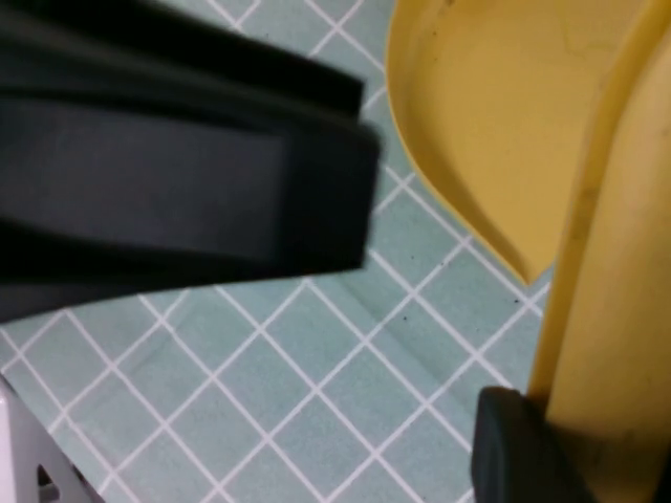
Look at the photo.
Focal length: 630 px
Can you tell how much farther the camera is from the surface at column 132, row 435 than from the surface at column 239, row 133 in mm?
301 millimetres.
Can you tell how much farther the camera is from the surface at column 536, row 88 than from the surface at column 319, row 144 in mm?
265 millimetres.
Can you tell how much farther the camera is from the surface at column 521, row 208 than from the surface at column 593, row 465 in mm?
253 millimetres.
depth from camera for the surface at column 150, row 367
Use mm.
383 millimetres.
Checking: how far is the surface at column 521, row 208 from the surface at column 319, row 144 in mm?
282 millimetres.
Could you tell me how far apart the surface at column 593, row 465 and the surface at column 239, row 133 really are in mm?
69 millimetres.
Please compute the straight-line distance between the surface at column 132, row 435 and the surface at column 150, row 367. Use mm.
42 millimetres.
